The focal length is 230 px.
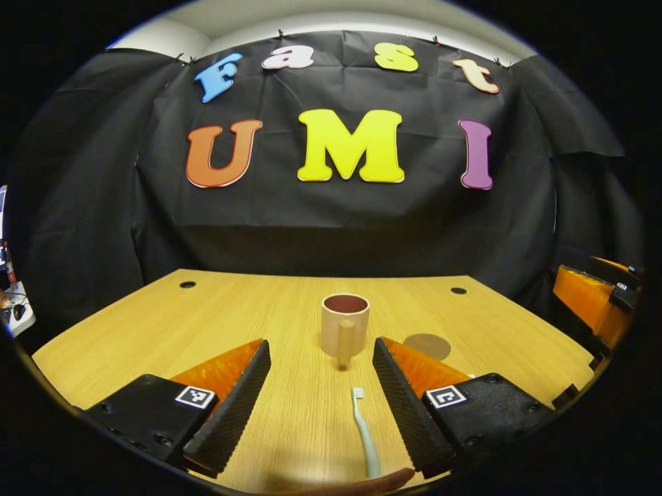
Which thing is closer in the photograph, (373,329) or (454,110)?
(373,329)

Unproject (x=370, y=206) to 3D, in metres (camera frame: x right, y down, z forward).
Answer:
(0.122, -0.145, 0.656)

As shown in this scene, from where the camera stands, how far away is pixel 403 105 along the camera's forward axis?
1.955 ft

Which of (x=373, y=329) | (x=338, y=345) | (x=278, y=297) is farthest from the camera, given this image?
(x=278, y=297)

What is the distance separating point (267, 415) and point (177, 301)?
398mm

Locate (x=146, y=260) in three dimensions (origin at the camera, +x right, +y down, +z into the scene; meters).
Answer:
(-0.722, 0.051, 0.640)

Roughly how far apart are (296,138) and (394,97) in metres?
0.400

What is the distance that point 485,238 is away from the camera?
25.90 inches

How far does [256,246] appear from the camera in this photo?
0.676 m

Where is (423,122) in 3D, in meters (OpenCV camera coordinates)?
(0.325, -0.497, 0.600)

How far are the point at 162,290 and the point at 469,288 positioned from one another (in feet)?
2.974

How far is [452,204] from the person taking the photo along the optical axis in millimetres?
641

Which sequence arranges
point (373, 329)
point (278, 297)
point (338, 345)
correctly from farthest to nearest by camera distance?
point (278, 297) > point (373, 329) > point (338, 345)

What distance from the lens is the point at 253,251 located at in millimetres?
680

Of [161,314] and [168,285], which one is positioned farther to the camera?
[168,285]

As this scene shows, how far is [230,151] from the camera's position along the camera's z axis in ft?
2.105

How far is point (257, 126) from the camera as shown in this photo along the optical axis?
63.4cm

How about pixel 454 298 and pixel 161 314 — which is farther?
pixel 454 298

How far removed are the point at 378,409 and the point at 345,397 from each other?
0.158ft

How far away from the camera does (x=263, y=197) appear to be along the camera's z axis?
2.149 feet

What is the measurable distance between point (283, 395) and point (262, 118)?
0.869 metres

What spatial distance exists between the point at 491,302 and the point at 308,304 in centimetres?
48.4

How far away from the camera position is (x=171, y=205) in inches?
24.61
